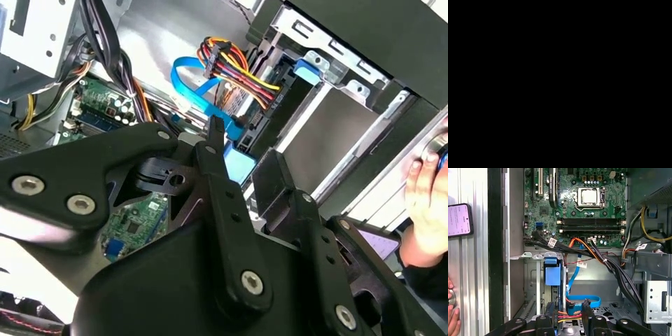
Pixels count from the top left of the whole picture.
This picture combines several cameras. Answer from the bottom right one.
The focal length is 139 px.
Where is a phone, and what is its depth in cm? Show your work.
Pixel: (458, 220)
Opposite edges: (457, 204), (461, 235)
Apparent size = sqrt((461 - 457)^2 + (235 - 204)^2) = 31 px
Actual size: about 7.9 cm
Distance = focal length * actual size / apparent size = 139 * 7.9 / 31 = 35.4 cm
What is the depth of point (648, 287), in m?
0.190
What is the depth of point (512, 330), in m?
0.093
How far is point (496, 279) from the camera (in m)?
0.183
